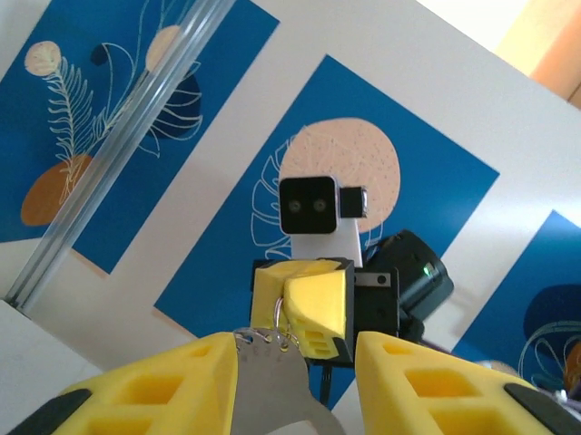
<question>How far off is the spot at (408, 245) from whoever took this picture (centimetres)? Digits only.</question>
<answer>31.2</answer>
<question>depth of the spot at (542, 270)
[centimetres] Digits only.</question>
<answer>69.4</answer>
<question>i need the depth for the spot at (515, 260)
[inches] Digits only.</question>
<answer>27.4</answer>
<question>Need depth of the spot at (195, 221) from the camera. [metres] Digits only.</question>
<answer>0.721</answer>
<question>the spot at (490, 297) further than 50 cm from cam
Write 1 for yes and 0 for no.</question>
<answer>1</answer>
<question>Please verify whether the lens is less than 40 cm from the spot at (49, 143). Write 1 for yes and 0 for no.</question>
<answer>0</answer>
